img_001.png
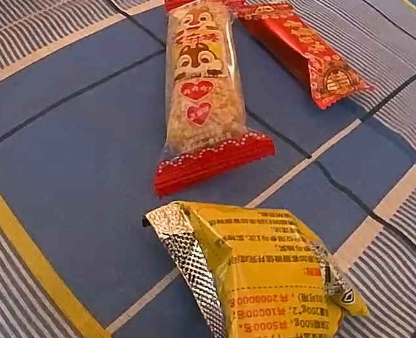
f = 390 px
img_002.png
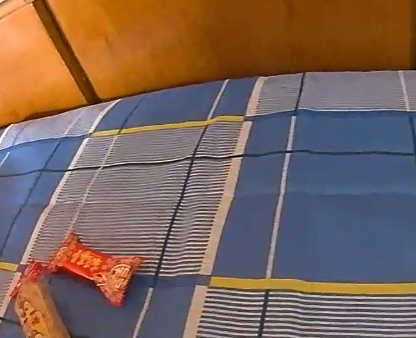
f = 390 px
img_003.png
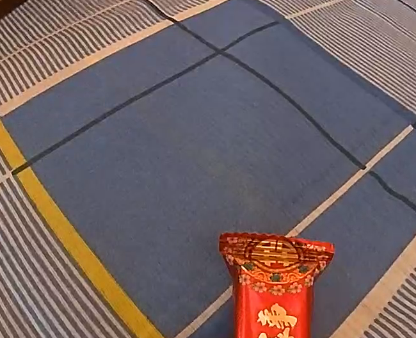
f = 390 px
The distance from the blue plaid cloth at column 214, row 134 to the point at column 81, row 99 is 67 mm.
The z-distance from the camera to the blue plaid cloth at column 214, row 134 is 168 mm.
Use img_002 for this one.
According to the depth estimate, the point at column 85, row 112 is 453 mm from the camera.
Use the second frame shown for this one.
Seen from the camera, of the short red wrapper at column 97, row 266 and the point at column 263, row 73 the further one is the point at column 263, row 73.
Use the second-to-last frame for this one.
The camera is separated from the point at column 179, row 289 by 242 mm.
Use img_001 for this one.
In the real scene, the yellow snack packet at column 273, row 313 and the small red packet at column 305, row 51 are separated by 141 mm, point to point.
